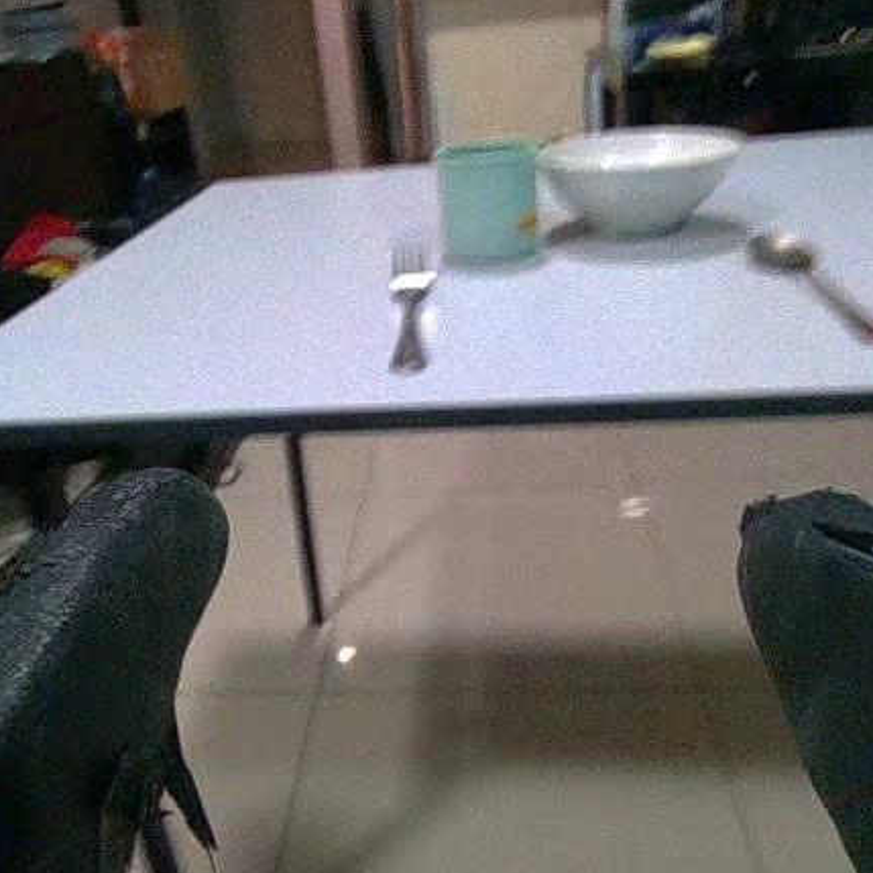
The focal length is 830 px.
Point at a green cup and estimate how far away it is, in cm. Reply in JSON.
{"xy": [483, 176], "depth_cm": 57.0}
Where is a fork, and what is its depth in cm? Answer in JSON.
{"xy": [412, 277], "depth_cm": 55.8}
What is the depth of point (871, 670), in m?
0.074
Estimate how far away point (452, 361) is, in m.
0.446
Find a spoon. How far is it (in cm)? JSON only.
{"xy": [778, 251], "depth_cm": 53.5}
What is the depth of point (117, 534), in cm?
7.7
